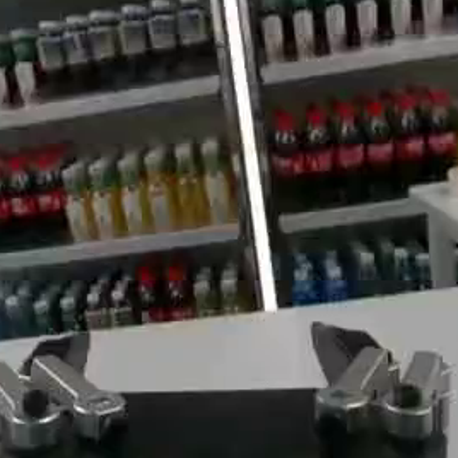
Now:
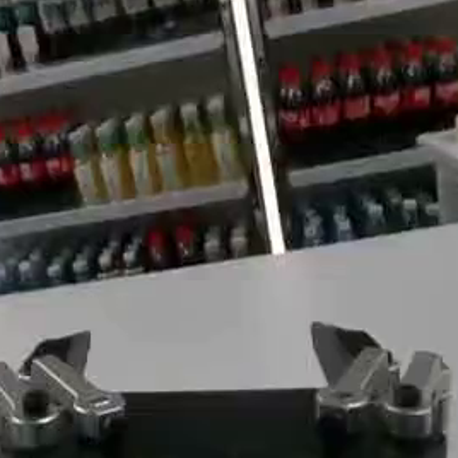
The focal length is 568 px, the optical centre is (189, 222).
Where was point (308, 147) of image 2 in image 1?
[300, 193]
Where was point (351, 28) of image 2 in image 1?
[346, 77]
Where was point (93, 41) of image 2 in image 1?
[90, 80]
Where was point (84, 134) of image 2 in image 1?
[77, 170]
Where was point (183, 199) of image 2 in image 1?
[174, 239]
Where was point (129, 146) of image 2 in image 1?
[122, 185]
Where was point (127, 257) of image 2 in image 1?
[115, 295]
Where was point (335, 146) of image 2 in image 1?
[327, 192]
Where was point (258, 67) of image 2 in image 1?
[254, 112]
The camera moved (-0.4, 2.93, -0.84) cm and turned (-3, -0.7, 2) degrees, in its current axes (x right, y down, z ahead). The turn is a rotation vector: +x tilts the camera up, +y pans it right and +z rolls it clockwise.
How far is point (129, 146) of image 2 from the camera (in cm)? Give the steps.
Same point in image 1: (122, 185)
Lens distortion: small
Without the rotation = (122, 185) rotated by (3, 0.7, -2) degrees = (127, 157)
Disparity in y = 157 − 146 = 11 px
Pixels from centre = 157 − 222 = -65 px
Depth = (focal length × move down − pixels from centre × move ahead) / disparity = (568 × 2.93 − (-65) × (-0.84)) / 11 = (1664.24 − 54.6) / 11 = 1609.64 / 11 = 146.3 cm
